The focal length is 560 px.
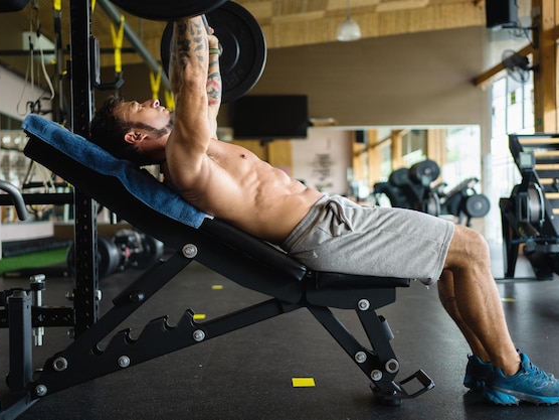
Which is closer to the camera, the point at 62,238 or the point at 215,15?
the point at 215,15

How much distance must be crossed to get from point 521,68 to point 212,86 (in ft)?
17.3

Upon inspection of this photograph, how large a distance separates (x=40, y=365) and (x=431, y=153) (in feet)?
31.3

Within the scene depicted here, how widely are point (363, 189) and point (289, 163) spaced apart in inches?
82.8

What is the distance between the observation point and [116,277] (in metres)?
4.54

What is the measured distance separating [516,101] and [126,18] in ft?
17.2

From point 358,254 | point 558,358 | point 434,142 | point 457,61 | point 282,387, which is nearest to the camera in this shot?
point 358,254

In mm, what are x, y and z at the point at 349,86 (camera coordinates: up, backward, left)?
(1946, -8776, -1098)

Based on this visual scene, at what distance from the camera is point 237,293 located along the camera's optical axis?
12.2 feet

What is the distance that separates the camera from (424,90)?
8.79 meters

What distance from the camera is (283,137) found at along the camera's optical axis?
29.0ft

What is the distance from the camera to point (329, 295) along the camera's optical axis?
1.54 meters

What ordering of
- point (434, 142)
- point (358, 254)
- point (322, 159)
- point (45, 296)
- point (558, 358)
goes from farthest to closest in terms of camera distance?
point (322, 159), point (434, 142), point (45, 296), point (558, 358), point (358, 254)

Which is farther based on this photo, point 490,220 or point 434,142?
point 434,142

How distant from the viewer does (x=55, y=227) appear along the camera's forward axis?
9.03 m

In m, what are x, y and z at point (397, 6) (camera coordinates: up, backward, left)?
(3.05, -8.40, -1.77)

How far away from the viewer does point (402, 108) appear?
876 centimetres

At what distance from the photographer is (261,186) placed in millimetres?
1567

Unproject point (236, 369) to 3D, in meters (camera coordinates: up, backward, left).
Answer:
(-0.58, -2.03, 0.16)

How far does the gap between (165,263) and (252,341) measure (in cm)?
104

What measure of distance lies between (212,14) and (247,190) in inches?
29.5

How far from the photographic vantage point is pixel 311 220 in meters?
1.56

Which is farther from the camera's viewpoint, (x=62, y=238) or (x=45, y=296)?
(x=62, y=238)
